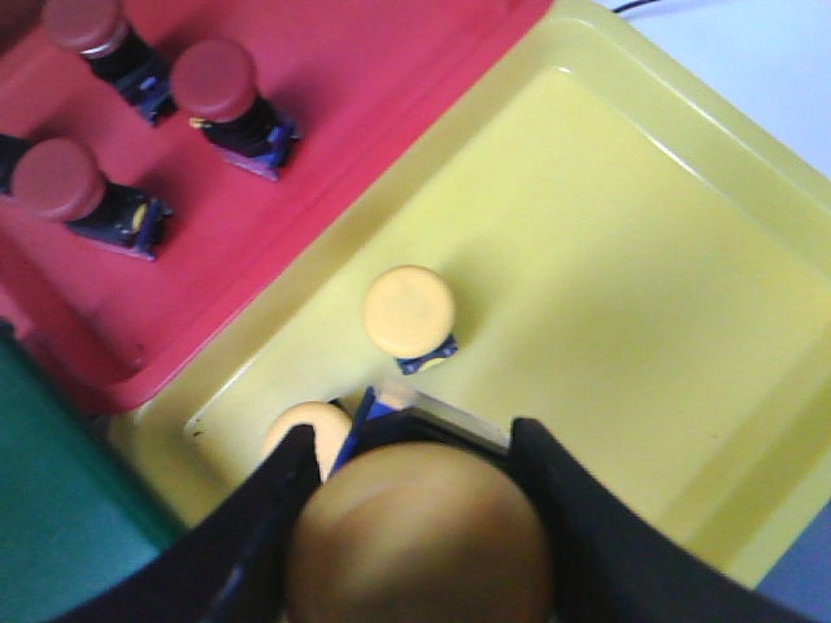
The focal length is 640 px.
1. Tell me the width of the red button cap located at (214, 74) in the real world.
3.7 centimetres.
